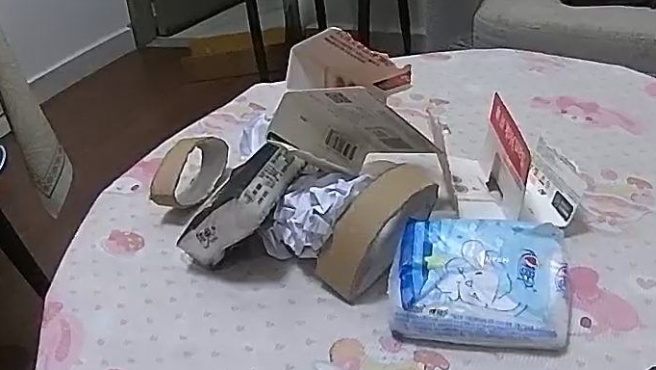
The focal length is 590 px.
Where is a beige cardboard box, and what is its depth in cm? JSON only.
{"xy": [347, 125], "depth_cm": 29.1}
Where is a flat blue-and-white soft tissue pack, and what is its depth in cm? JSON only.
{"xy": [482, 284], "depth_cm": 24.0}
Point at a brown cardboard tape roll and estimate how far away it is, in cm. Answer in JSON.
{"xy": [366, 236], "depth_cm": 25.6}
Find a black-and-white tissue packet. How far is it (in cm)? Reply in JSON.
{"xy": [237, 212], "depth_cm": 26.2}
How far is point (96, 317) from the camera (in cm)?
26.4
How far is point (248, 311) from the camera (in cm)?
26.4
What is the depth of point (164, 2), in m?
2.423
